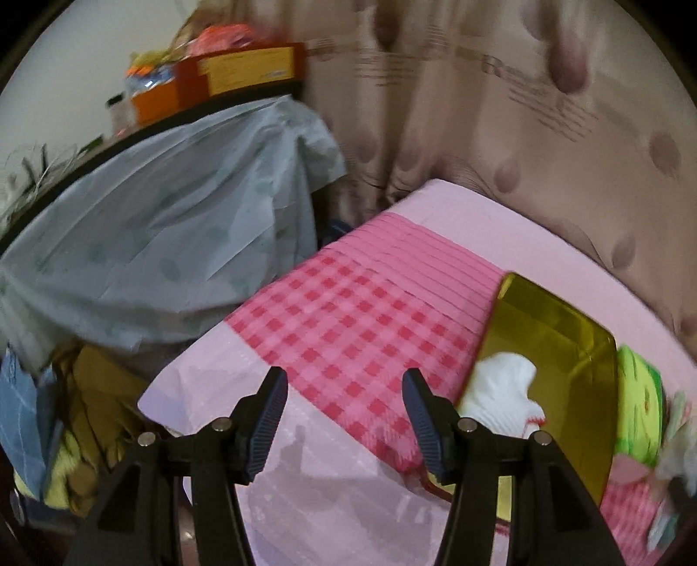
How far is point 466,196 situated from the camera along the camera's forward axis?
459 millimetres

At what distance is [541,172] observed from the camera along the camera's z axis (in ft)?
1.148

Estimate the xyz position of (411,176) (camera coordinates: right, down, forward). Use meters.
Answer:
(0.134, -0.246, 0.485)

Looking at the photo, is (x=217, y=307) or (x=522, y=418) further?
(x=217, y=307)

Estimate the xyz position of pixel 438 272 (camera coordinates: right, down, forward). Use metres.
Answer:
(0.116, -0.033, 0.318)

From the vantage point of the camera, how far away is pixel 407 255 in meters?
0.336

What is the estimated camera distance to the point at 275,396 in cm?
9.9

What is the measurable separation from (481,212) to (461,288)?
0.214 meters

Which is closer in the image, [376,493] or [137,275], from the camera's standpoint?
[376,493]

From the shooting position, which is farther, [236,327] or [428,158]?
[428,158]

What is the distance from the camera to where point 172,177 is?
0.454 m

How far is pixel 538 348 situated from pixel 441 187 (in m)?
0.368

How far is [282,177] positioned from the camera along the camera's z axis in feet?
2.027

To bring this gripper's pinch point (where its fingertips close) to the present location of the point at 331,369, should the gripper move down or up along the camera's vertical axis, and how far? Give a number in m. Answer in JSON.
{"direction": "down", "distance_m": 0.028}

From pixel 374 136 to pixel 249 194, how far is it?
0.334 meters

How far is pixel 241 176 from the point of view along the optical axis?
1.905ft

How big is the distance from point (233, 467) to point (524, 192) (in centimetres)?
56.6

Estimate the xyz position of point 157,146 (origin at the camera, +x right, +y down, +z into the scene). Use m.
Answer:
(-0.382, -0.312, 0.383)

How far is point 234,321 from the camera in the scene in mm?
263

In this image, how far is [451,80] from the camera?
33.9 centimetres

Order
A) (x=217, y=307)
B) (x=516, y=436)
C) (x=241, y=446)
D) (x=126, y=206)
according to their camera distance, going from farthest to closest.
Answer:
(x=217, y=307) → (x=126, y=206) → (x=516, y=436) → (x=241, y=446)

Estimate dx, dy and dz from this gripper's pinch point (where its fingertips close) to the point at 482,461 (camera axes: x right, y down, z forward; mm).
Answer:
(38, 10, -74)

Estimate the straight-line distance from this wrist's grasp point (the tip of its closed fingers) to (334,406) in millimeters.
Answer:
97

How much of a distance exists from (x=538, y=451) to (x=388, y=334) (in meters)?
0.205

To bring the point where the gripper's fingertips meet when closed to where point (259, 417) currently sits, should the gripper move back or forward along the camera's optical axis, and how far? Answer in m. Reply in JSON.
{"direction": "back", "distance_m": 0.048}

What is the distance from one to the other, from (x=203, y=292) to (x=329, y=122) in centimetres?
57.1

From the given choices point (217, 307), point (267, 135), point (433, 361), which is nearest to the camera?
point (433, 361)
